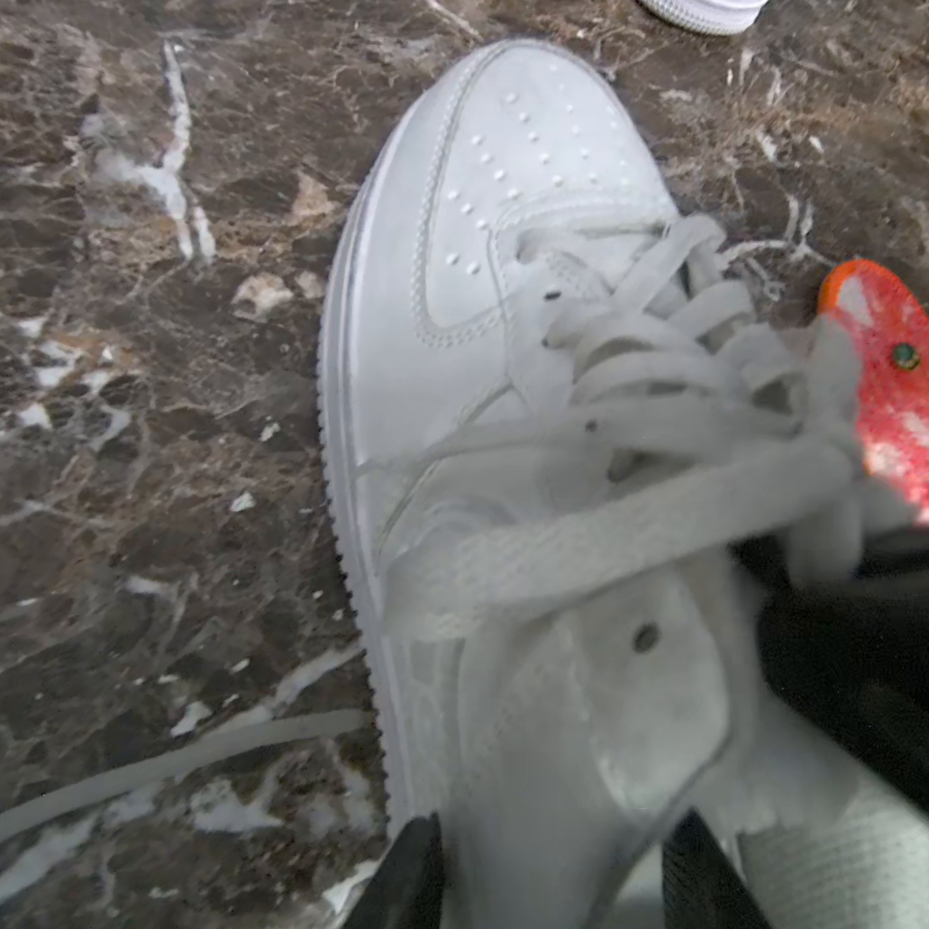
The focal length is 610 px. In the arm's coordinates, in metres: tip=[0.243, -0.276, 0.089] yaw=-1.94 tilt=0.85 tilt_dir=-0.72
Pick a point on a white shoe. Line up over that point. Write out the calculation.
White shoe: at (490, 253)
Going straight down, the gripper lands at: (543, 839)
Offset right in the picture ~ -0.005 m
Offset up in the picture ~ 0.114 m
Picture right, in the arm's axes = (cos(yaw), sin(yaw)) = (cos(-1.94), sin(-1.94)) = (-0.361, -0.933)
Picture up, in the arm's axes = (-sin(yaw), cos(yaw)) = (0.933, -0.361)
Move = offset right * picture right + offset up * picture up = -0.005 * (-0.361, -0.933) + 0.114 * (0.933, -0.361) = (0.108, -0.036) m
New position = tip + move = (0.243, -0.276) + (0.108, -0.036) = (0.351, -0.312) m
Length of the move = sqrt(0.108**2 + (-0.036)**2) = 0.114 m
Lined up before moving (within 0.02 m)? 0.114 >= 0.02, so no
